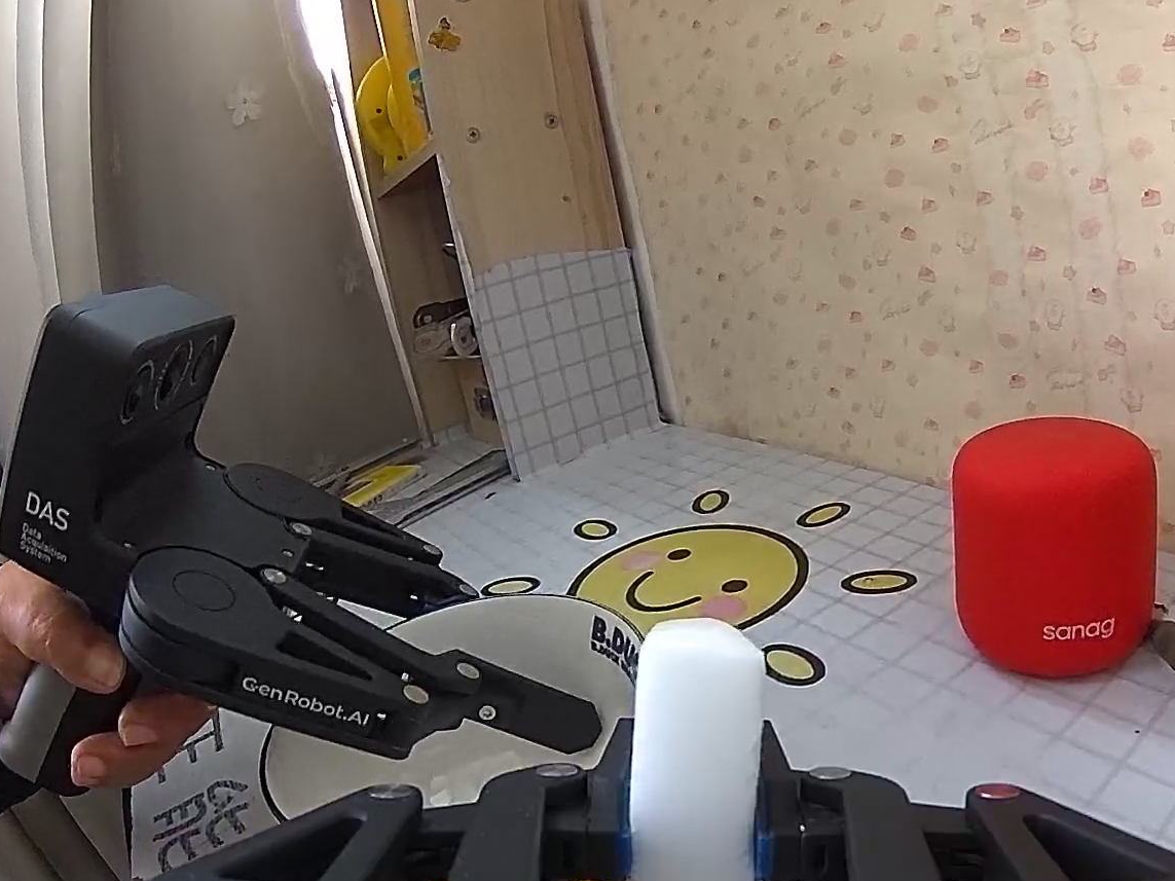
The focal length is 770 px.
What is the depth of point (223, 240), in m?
0.522
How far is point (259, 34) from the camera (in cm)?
46.5
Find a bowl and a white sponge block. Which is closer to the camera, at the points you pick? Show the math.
Bowl: at (544, 630), depth: about 24.4 cm
White sponge block: at (698, 697), depth: about 9.9 cm
Compare the depths: 9.9 < 24.4
Answer: white sponge block
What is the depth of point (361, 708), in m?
0.178
